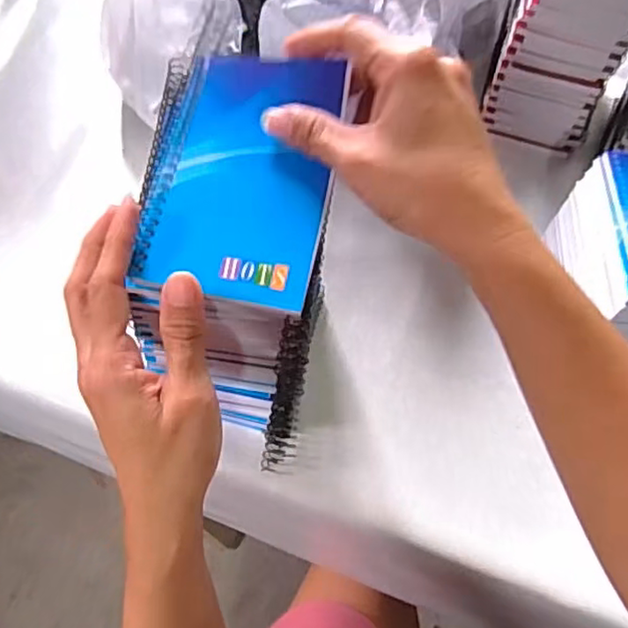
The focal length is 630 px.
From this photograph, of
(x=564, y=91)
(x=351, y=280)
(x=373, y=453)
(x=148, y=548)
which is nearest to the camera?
(x=148, y=548)

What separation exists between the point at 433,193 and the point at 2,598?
110.6 cm

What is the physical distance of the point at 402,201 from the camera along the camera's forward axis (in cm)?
27.0

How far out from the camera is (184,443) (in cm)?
26.5

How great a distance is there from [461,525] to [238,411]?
0.169 m

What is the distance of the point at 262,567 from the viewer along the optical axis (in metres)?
1.073

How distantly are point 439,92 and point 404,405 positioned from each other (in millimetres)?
247

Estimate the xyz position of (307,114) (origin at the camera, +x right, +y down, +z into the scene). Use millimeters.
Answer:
(-3, -90, 303)

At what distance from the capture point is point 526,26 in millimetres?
540

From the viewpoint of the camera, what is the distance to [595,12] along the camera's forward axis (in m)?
0.514

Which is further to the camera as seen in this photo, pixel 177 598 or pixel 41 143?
pixel 41 143

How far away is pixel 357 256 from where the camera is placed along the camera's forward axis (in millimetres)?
526

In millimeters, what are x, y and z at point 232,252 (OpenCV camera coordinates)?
(-38, -27, 293)

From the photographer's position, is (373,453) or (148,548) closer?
(148,548)

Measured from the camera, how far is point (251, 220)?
30.0 cm

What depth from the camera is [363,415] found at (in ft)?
1.482

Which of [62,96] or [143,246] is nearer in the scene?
[143,246]

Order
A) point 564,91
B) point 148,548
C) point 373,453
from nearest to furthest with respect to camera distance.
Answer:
point 148,548
point 373,453
point 564,91

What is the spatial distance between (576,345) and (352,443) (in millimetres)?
217

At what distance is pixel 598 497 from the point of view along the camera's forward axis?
0.263 m

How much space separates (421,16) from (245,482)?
13.68 inches

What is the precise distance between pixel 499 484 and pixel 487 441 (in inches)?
1.23

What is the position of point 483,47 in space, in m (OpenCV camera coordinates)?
(0.165, -0.256, 0.654)
